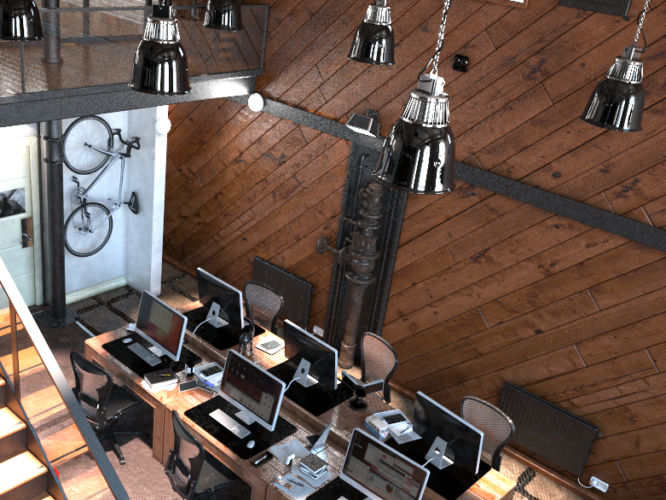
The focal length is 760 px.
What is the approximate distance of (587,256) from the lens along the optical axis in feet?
23.6

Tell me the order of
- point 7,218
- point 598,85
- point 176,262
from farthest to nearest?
1. point 176,262
2. point 7,218
3. point 598,85

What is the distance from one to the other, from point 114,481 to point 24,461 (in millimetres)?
977

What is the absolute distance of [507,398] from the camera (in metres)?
8.00

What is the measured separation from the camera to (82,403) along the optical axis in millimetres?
7099

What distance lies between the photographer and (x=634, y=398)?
284 inches

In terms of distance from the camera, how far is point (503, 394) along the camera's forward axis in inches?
316

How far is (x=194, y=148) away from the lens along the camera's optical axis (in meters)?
10.3

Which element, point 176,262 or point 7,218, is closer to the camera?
point 7,218

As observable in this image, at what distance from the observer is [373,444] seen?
19.8ft

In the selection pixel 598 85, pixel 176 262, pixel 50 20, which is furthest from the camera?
pixel 176 262

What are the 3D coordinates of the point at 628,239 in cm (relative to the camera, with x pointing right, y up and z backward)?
(263, 9, -691)

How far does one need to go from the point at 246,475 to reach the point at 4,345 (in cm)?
234

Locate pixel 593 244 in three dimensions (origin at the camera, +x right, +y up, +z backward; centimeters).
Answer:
(240, 5, -712)

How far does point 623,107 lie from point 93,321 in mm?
6714

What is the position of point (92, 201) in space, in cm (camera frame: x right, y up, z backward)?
(-308, 62, -955)

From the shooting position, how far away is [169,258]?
11.2 m

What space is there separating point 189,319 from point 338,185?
7.59 ft

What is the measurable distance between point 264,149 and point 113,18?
2.71 metres

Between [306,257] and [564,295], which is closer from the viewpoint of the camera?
[564,295]

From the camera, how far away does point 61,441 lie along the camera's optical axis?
4921 millimetres

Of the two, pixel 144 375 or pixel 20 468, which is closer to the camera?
pixel 20 468

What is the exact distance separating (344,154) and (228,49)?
1.78 m
